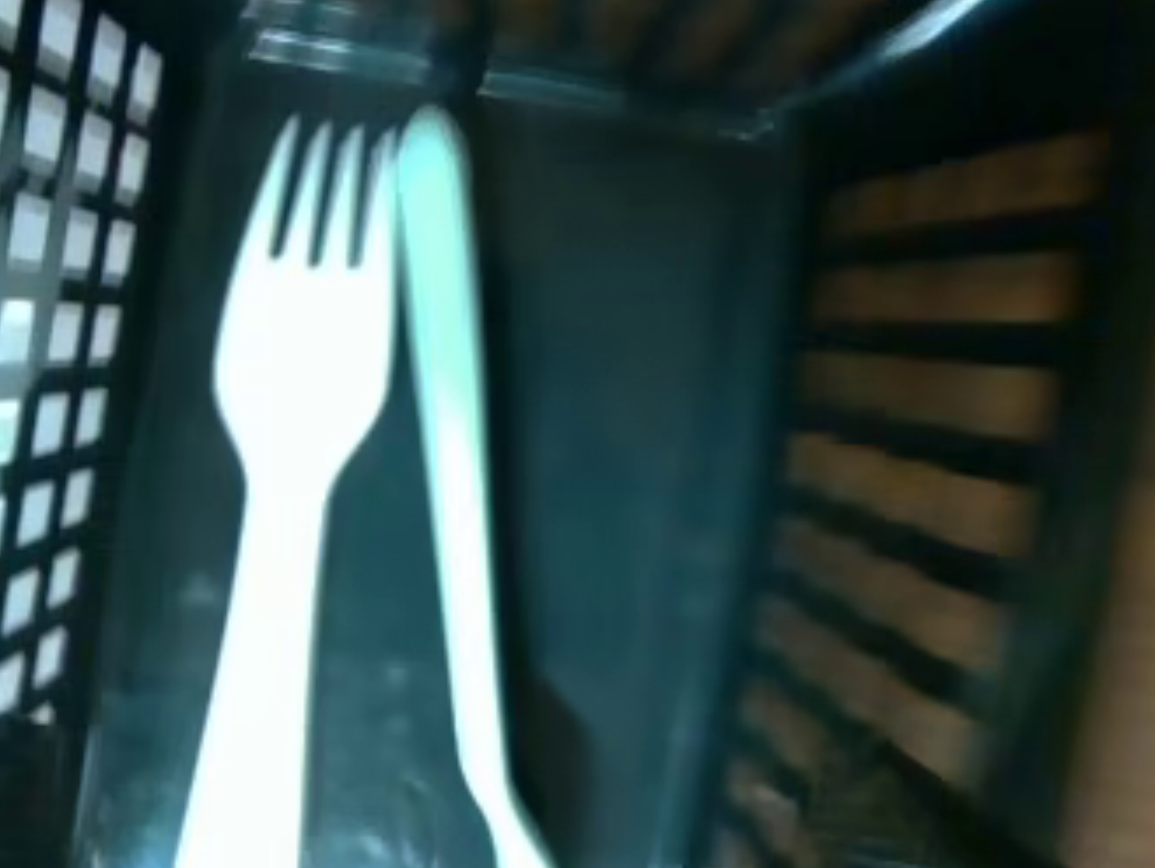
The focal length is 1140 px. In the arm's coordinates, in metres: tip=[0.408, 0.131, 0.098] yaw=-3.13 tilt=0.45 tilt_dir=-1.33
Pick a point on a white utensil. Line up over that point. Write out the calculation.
White utensil: pixel (432, 155)
Going straight down, the gripper lands at: (492, 612)
Offset right in the image ≈ -0.010 m
Offset up in the image ≈ 0.076 m
Image right, in the arm's axes = (cos(yaw), sin(yaw)) = (cos(-3.13), sin(-3.13)) = (-1.000, -0.012)
Image up, in the arm's axes = (-sin(yaw), cos(yaw)) = (0.012, -1.000)
Move = offset right × image right + offset up × image up = -0.010 × (-1.000, -0.012) + 0.076 × (0.012, -1.000) = (0.011, -0.076) m
Target = tip + move = (0.408, 0.131) + (0.011, -0.076) = (0.419, 0.055) m
Distance to move = √(0.011² + (-0.076)²) = 0.077 m
Already lined up (within 0.02 m)? 0.077 ≥ 0.02, so no
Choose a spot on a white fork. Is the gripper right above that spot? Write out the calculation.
White fork: pixel (302, 362)
Going straight down, the gripper lands at: (492, 612)
Offset right in the image ≈ -0.032 m
Offset up in the image ≈ 0.041 m
Image right, in the arm's axes = (cos(yaw), sin(yaw)) = (cos(-3.13), sin(-3.13)) = (-1.000, -0.012)
Image up, in the arm's axes = (-sin(yaw), cos(yaw)) = (0.012, -1.000)
Move = offset right × image right + offset up × image up = -0.032 × (-1.000, -0.012) + 0.041 × (0.012, -1.000) = (0.032, -0.041) m
Target = tip + move = (0.408, 0.131) + (0.032, -0.041) = (0.440, 0.090) m
Distance to move = √(0.032² + (-0.041)²) = 0.052 m
Lined up (within 0.02 m)? 0.052 ≥ 0.02, so no
